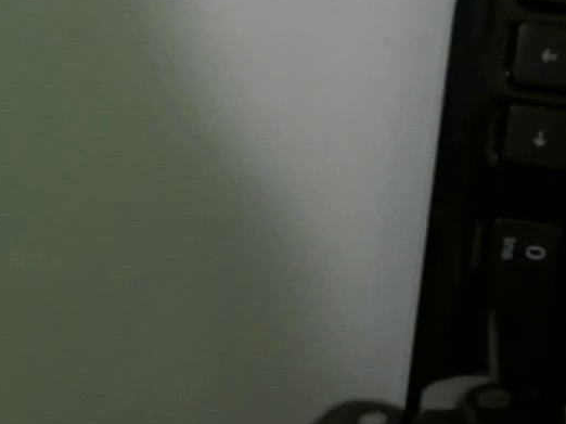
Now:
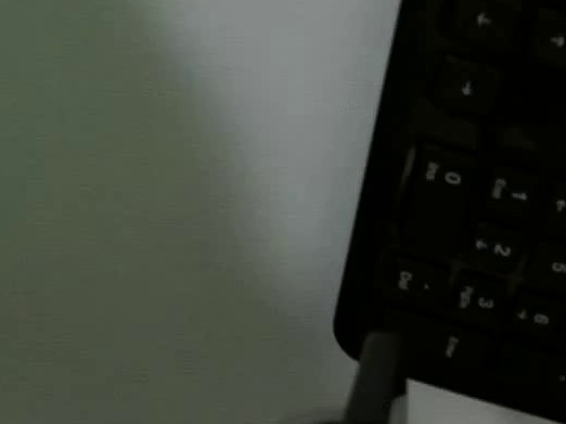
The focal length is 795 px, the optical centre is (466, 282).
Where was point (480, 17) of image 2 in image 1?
[546, 54]
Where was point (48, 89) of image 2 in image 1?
[27, 227]
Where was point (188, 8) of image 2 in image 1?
[199, 107]
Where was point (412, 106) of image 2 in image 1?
[475, 174]
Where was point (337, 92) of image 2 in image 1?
[380, 183]
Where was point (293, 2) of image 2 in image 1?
[322, 85]
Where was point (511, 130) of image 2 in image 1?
out of view
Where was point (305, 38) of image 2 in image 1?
[338, 124]
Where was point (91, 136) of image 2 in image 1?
[79, 278]
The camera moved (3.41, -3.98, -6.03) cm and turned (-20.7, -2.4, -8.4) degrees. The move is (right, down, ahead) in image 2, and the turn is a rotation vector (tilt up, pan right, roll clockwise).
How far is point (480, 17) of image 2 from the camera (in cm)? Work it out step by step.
Same point in image 1: (546, 54)
Lens distortion: small
With the camera's turn undone = (546, 54) rotated by (20.7, 2.4, 8.4) degrees = (662, -291)
Disparity in y = -291 - 17 = -308 px
Pixels from centre = -291 - 282 = -573 px
Depth = (focal length · move down - pixels from centre · move ahead) / disparity = (795 · (-3.98) - (-573) · (-6.03)) / (-308) = (-3164.1 - 3455.19) / (-308) = -6619.29 / (-308) = 21.5 cm
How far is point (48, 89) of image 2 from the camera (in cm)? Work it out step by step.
Same point in image 1: (27, 227)
Lens distortion: small
With the camera's turn undone = (27, 227) rotated by (20.7, 2.4, 8.4) degrees = (59, -147)
Disparity in y = -147 - 89 = -236 px
Pixels from centre = -147 - 282 = -429 px
Depth = (focal length · move down - pixels from centre · move ahead) / disparity = (795 · (-3.98) - (-429) · (-6.03)) / (-236) = (-3164.1 - 2586.87) / (-236) = -5750.97 / (-236) = 24.4 cm
